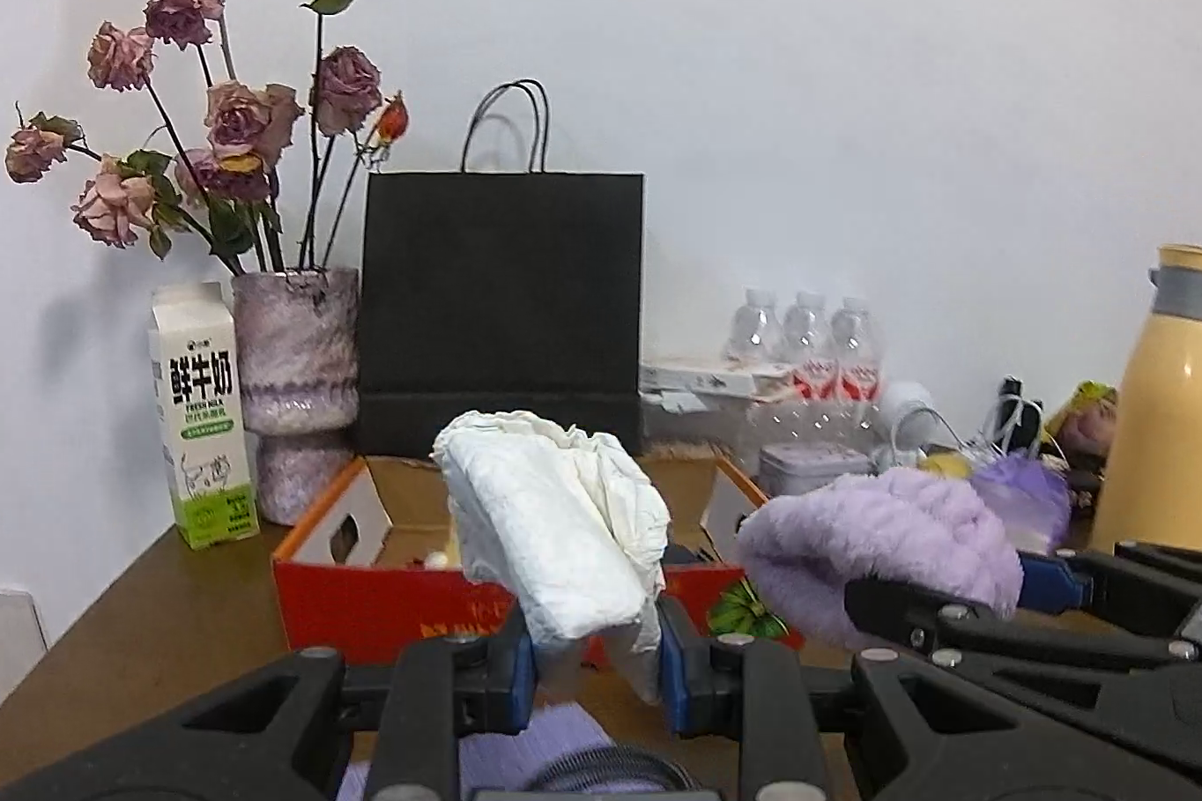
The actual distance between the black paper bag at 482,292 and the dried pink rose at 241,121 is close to 26 centimeters.
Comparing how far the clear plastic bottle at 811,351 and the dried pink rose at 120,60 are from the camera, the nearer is the dried pink rose.
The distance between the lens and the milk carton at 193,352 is 48 centimeters.
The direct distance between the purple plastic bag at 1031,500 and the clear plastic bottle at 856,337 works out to 28 centimeters.
